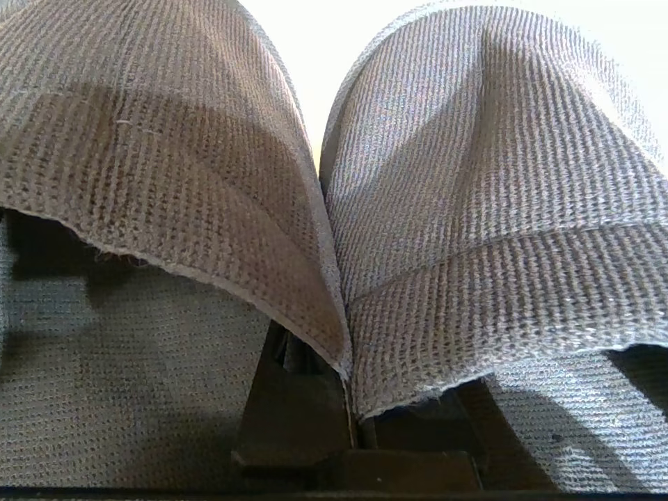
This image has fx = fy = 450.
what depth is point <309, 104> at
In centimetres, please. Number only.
39.4
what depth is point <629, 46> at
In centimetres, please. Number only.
42.7
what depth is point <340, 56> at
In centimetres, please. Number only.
39.1
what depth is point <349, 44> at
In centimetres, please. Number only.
38.6
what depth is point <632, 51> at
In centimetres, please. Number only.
43.0
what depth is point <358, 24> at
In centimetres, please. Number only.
38.3
